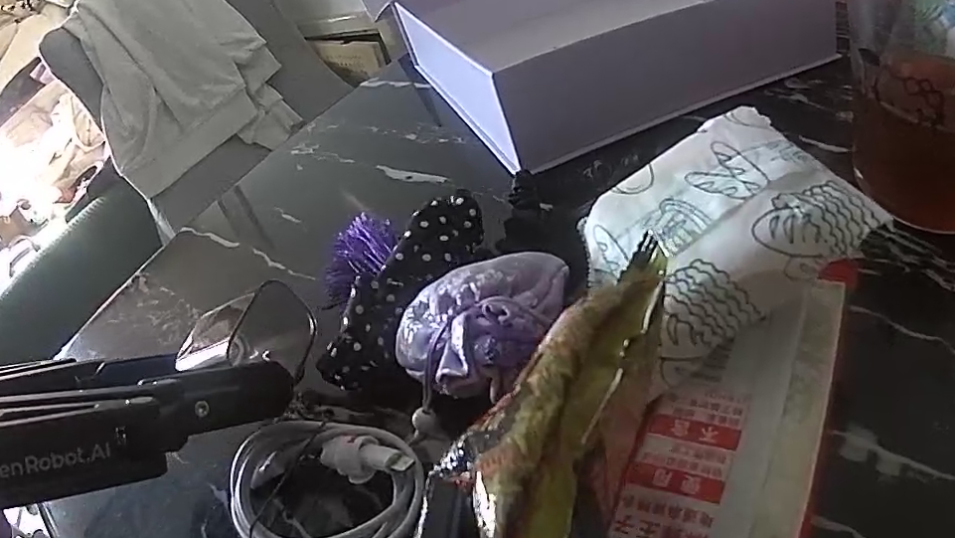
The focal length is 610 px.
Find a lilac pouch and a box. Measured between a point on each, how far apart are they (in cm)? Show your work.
Lilac pouch: pixel (476, 322), depth ~ 17.2 cm
Box: pixel (659, 53), depth ~ 27.6 cm
Difference in the image plane ~ 16.2 cm
Depth difference = 27.6 - 17.2 = 10.4 cm
Straight-line distance = sqrt(difference in the image plane**2 + depth difference**2) = sqrt(16.2**2 + 10.4**2) = 19.3 cm
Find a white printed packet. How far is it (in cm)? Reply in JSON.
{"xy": [741, 210], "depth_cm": 16.6}
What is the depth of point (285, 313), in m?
0.214
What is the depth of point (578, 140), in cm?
29.4
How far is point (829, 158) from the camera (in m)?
0.256
